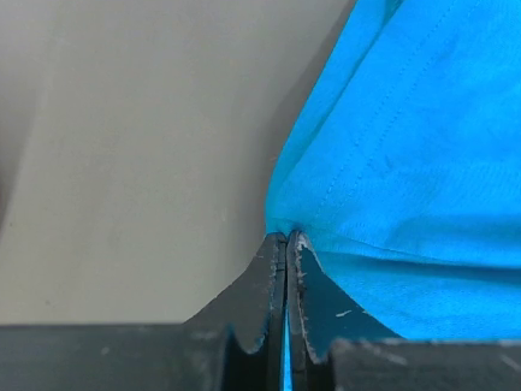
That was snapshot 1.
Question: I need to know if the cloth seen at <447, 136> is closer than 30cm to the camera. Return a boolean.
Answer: True

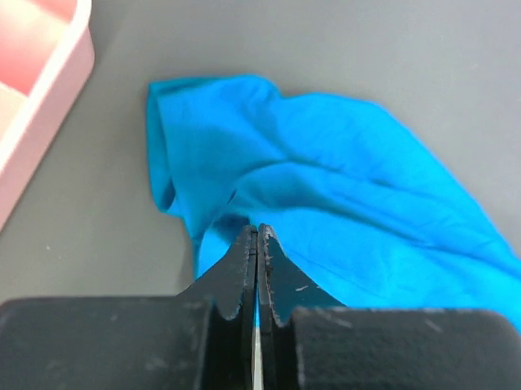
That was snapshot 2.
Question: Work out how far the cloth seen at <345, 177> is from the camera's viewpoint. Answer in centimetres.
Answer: ~26.3cm.

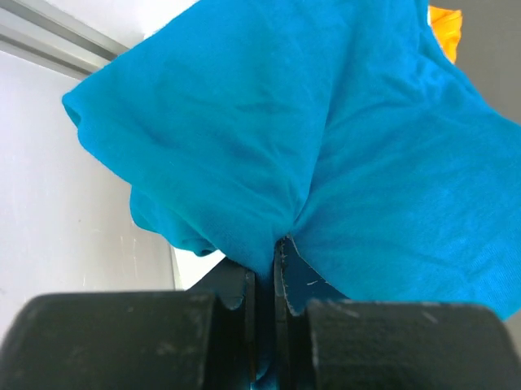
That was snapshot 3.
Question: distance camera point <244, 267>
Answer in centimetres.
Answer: ~9.6cm.

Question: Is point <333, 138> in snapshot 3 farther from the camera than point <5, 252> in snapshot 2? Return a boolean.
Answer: False

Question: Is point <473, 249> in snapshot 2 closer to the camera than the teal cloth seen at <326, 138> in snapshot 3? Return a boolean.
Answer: False

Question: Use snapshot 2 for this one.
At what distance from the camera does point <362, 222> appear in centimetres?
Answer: ~25.4cm.

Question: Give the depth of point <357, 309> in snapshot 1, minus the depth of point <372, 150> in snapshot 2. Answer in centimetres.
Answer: -19.0cm.

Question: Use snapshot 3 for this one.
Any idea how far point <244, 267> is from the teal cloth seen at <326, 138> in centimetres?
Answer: ~8.3cm.

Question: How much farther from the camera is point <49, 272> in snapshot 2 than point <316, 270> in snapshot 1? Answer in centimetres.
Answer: 12.0cm.

